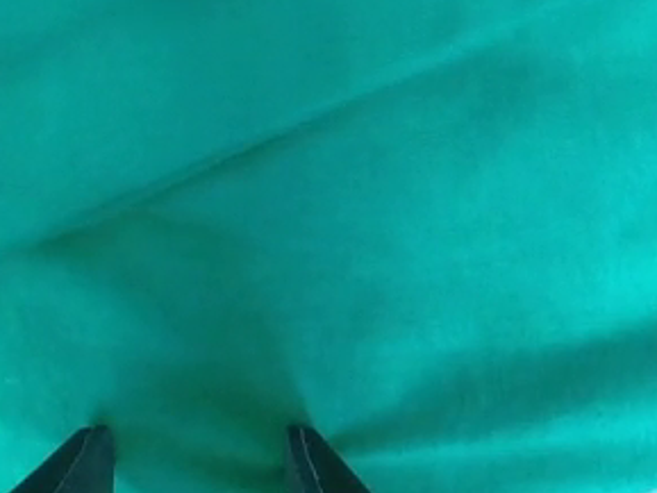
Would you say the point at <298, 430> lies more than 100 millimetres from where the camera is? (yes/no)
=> yes
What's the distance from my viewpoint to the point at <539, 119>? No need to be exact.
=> 119 millimetres
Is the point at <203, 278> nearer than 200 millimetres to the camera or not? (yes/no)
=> yes
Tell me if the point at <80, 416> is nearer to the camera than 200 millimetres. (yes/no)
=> yes
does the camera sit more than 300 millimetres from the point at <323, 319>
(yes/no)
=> no
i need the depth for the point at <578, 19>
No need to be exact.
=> 113 millimetres
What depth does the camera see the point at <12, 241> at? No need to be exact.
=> 128 millimetres
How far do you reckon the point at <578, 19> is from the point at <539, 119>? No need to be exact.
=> 13 millimetres
